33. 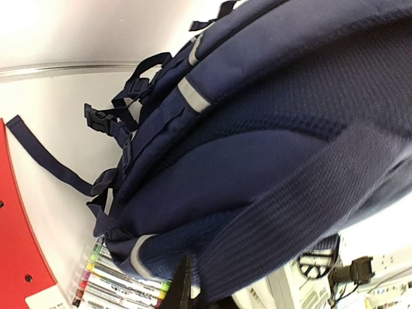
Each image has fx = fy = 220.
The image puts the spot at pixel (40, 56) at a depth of 28.7 cm.
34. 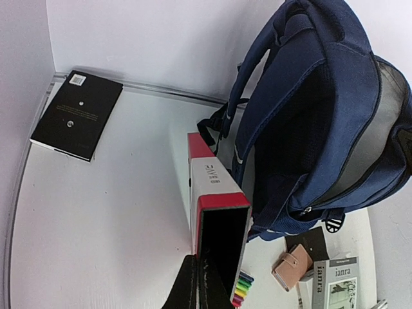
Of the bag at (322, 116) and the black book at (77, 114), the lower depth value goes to the bag.
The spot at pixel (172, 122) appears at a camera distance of 54.0 cm.
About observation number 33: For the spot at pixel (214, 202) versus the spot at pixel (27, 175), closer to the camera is the spot at pixel (214, 202).
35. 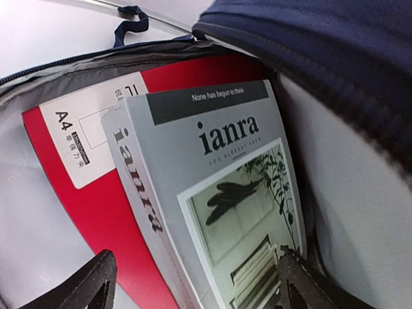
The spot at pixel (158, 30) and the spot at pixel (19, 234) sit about 26.9 cm from each other.
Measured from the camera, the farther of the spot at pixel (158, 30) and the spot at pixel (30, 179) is the spot at pixel (158, 30).
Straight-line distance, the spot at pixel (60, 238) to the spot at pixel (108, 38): 19.8 cm.
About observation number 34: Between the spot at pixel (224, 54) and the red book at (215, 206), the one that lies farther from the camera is the spot at pixel (224, 54).
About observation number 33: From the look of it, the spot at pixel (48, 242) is 19.8 cm from the camera.
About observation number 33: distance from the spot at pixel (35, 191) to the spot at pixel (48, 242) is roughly 6.5 cm
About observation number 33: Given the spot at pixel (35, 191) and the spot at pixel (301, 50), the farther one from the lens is the spot at pixel (35, 191).
